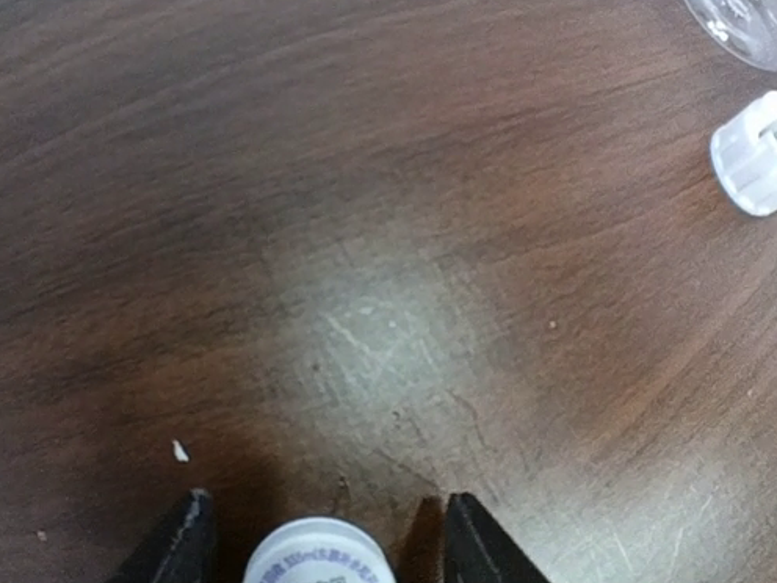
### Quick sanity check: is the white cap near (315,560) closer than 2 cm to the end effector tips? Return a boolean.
True

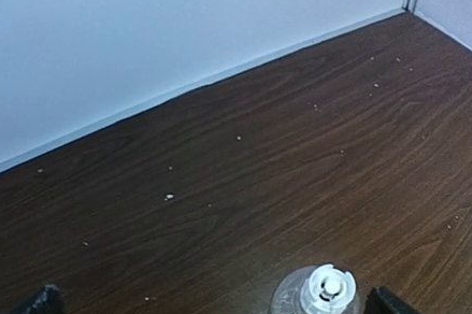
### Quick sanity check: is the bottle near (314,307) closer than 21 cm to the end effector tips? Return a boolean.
True

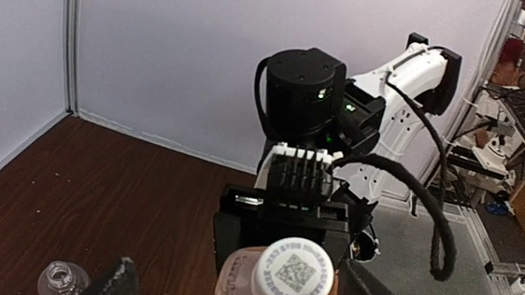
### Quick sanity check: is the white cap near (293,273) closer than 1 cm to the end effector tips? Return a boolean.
False

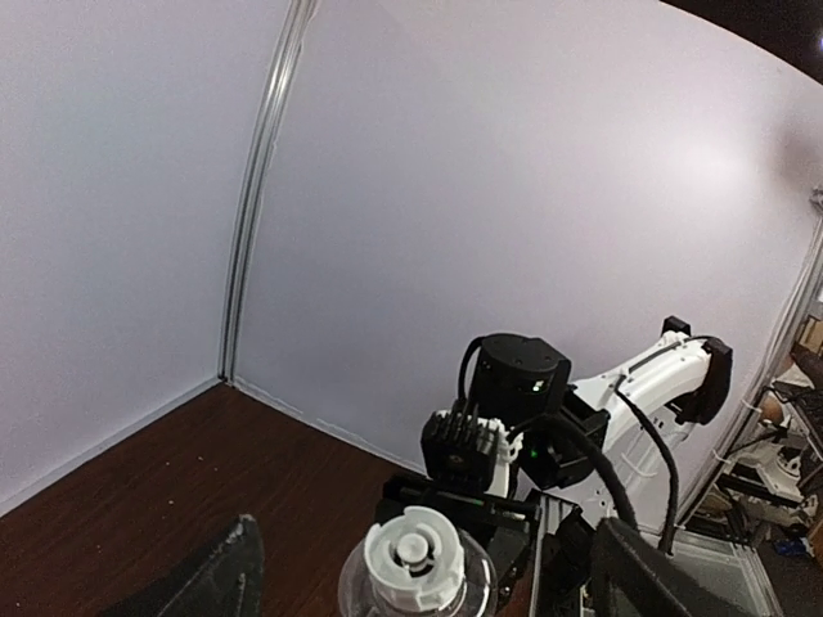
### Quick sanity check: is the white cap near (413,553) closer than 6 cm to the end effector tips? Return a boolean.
True

